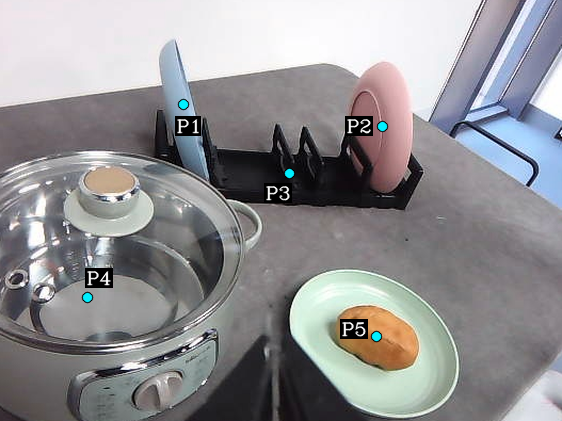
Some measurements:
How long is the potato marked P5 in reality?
9.7 cm
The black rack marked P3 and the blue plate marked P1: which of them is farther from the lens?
the black rack
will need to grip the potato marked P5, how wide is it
6.4 cm
